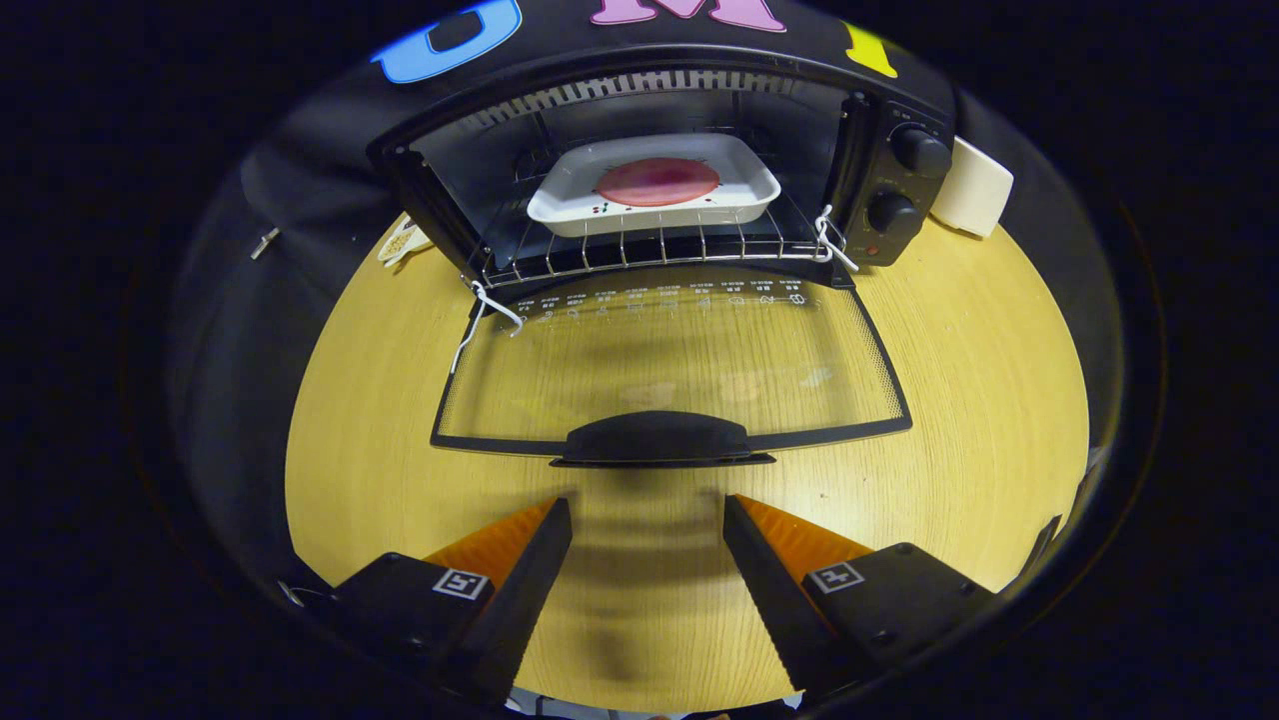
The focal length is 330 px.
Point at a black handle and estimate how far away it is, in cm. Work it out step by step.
Pixel: (659, 437)
Endpoints: (567, 438), (747, 438)
Size in pixels = 747 - 567 = 180 px
True size ≈ 9.3 cm
Depth = focal length * true size / size in pixels = 330 * 9.3 / 180 = 17.1 cm
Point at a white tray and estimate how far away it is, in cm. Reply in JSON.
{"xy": [569, 205], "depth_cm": 18.5}
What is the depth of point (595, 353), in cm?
22.6
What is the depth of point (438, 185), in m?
0.151
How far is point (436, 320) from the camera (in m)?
0.271
